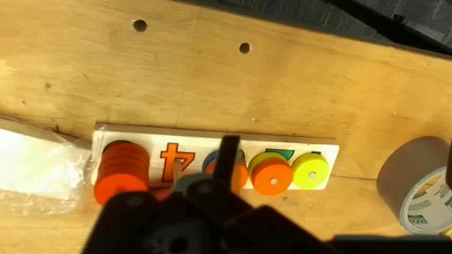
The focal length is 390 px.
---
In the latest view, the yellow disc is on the right.
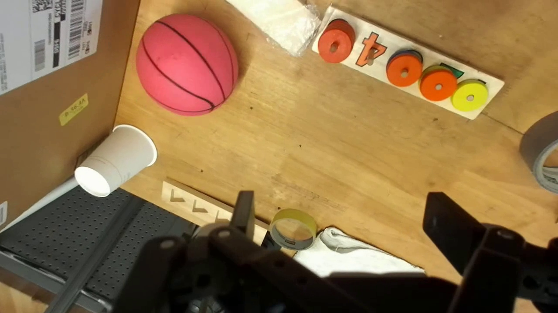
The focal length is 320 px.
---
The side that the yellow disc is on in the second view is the right.
